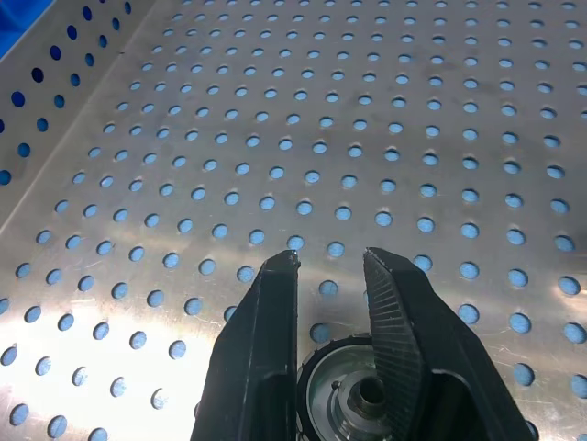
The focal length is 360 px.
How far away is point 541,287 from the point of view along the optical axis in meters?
0.130

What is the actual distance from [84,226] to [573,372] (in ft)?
0.634

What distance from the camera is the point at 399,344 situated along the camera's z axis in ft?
0.234

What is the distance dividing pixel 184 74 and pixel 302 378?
17.7cm

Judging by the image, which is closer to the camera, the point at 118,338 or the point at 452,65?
the point at 118,338

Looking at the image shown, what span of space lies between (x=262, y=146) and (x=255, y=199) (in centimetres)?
3.0

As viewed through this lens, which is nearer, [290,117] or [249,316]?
[249,316]

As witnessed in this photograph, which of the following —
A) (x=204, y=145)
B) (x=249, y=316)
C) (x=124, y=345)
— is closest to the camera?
(x=249, y=316)

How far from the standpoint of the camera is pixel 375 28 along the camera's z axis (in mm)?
211

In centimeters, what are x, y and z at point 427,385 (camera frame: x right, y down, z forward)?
(2.4, 2.8, 6.1)

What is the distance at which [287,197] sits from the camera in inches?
6.23

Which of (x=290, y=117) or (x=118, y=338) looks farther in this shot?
(x=290, y=117)

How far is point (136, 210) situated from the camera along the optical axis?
16.3 centimetres

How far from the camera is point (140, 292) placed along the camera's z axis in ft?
0.468

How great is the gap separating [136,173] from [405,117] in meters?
0.132

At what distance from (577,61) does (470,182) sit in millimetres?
101

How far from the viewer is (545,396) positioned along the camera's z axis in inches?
4.49

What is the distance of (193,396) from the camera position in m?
0.121

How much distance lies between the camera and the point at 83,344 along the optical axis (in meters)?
0.135

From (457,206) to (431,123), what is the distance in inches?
1.79

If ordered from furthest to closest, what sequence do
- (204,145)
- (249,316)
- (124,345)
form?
(204,145) > (124,345) > (249,316)

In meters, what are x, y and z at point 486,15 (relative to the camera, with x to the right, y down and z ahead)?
(0.116, -0.119, 0.208)

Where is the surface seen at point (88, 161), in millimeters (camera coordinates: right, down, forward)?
(-99, -30, 181)
